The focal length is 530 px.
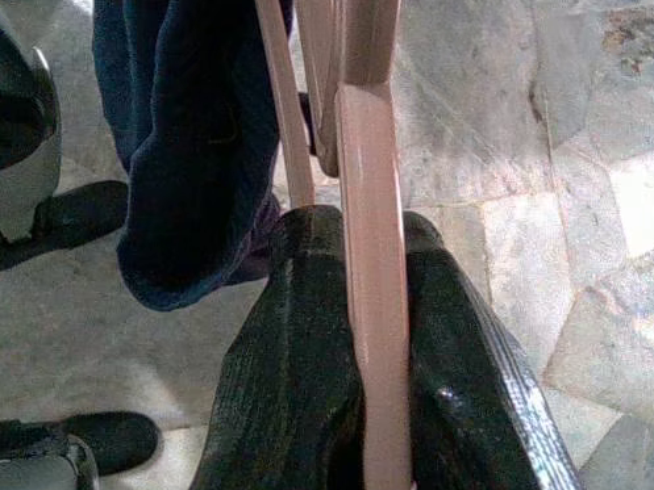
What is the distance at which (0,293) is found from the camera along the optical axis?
663mm

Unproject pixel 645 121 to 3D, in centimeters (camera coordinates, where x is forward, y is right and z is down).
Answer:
(98.5, 61.7, -23.9)

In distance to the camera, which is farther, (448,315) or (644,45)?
(644,45)

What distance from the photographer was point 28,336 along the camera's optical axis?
65.9 centimetres

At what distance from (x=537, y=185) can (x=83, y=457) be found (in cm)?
78.0

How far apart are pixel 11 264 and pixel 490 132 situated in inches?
29.20

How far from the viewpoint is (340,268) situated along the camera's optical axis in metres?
0.069

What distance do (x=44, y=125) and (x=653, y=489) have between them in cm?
95.1

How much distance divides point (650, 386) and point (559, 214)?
12.41 inches

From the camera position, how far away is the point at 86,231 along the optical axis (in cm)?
68.6

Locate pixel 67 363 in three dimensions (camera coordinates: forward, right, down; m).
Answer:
(0.663, -0.316, 0.144)

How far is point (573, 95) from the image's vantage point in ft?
3.145

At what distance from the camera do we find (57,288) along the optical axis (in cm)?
67.9

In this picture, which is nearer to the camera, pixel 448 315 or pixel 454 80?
pixel 448 315

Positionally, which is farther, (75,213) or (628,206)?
(628,206)

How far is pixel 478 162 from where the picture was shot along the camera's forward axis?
34.44 inches

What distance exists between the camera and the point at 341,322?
63 millimetres

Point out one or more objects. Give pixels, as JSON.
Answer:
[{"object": "pink hanger", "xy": [367, 111]}]
